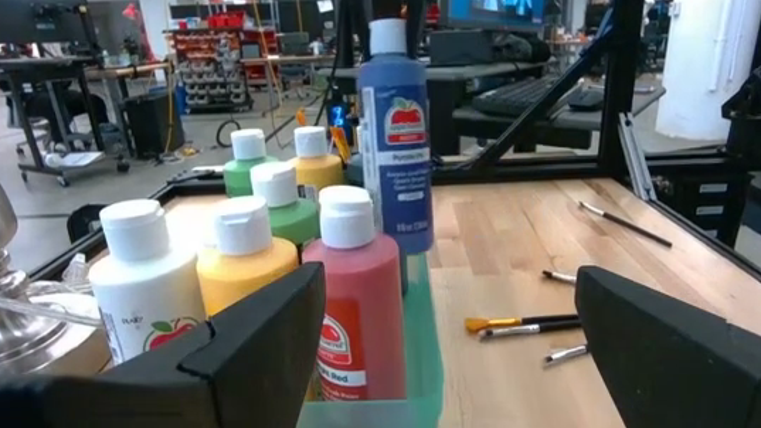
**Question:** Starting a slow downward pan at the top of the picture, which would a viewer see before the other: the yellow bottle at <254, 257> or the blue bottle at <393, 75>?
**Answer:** the blue bottle

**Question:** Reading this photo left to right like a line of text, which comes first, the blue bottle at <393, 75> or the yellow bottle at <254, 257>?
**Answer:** the yellow bottle

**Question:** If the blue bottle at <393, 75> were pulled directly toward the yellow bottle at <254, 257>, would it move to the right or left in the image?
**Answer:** left

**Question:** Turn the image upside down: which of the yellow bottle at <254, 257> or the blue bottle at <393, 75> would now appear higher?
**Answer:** the yellow bottle

